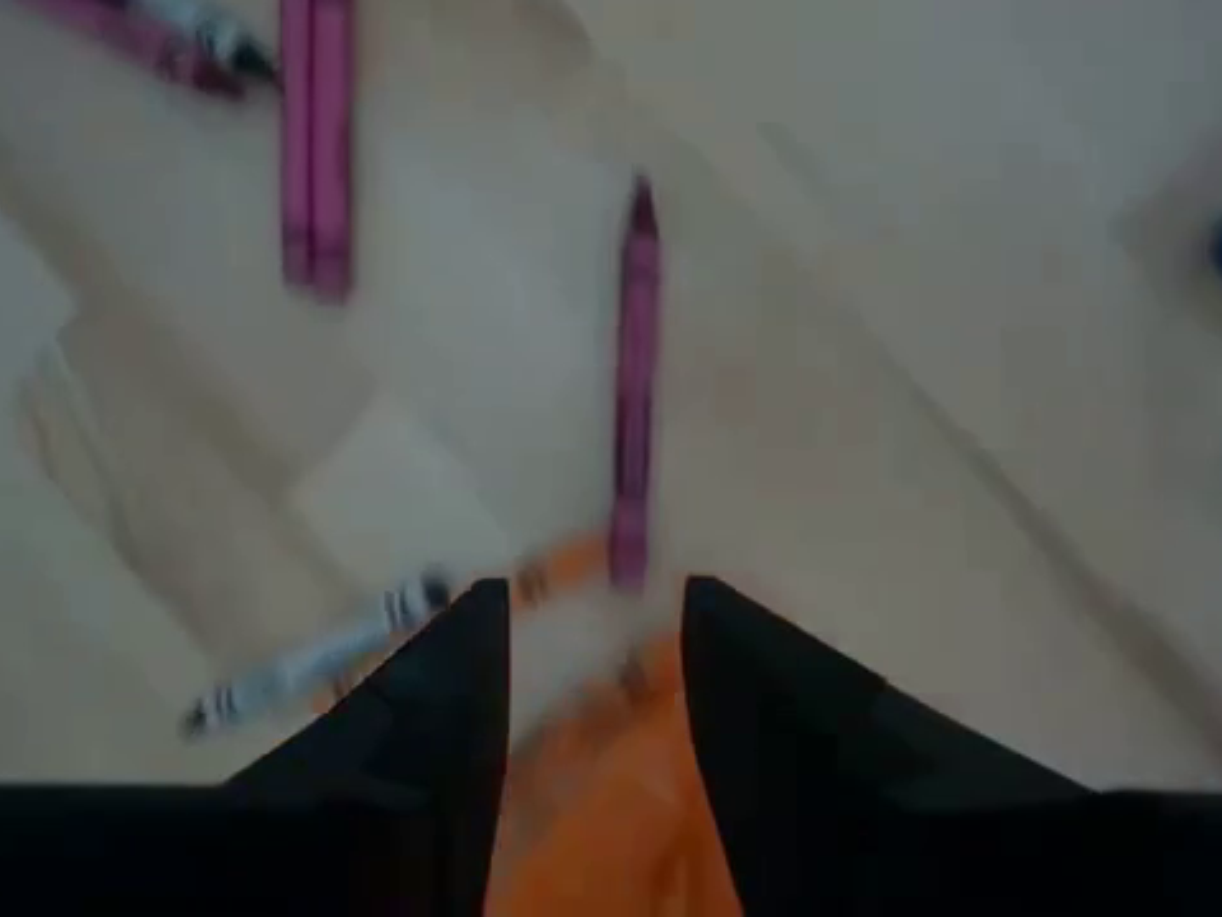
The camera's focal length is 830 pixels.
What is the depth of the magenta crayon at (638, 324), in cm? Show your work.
Physical size ~ 9.4 cm
Edge pixels: (626, 586), (645, 182)
Size in the image = sqrt((645 - 626)**2 + (586 - 182)**2) = 404 px
Distance = focal length * physical size / size in the image = 830 * 9.4 / 404 = 19.3 cm
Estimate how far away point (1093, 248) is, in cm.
16.9
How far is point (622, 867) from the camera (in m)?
0.210
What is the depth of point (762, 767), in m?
0.078
